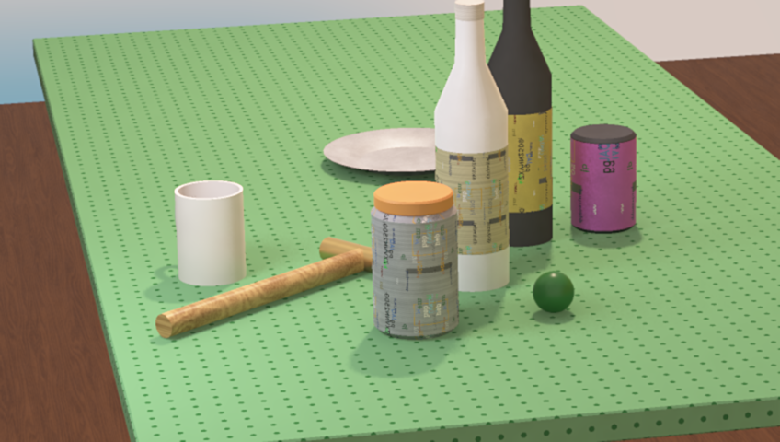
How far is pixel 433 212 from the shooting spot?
2.59 metres

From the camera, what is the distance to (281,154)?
10.893 feet

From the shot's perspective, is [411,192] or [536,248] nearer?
[411,192]

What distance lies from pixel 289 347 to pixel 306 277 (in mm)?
170

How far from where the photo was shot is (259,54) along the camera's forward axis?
152.00 inches

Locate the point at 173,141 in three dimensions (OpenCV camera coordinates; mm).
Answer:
(-278, -102, 3394)

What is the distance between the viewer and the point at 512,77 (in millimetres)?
2866

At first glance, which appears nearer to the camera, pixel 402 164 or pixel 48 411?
pixel 402 164

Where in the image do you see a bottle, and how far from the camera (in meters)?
(475, 156), 2.727 meters

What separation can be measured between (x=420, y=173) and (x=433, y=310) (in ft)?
2.00

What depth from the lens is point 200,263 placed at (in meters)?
2.80

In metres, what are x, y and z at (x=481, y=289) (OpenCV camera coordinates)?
(0.096, 0.072, 2.769)

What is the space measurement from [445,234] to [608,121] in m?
0.88

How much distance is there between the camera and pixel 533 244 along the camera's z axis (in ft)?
9.58

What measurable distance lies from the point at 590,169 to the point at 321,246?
0.32 m

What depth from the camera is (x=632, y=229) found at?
9.748ft

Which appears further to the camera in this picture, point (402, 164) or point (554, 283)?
point (402, 164)

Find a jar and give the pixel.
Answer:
[415,260]

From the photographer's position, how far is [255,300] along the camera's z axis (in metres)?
2.71
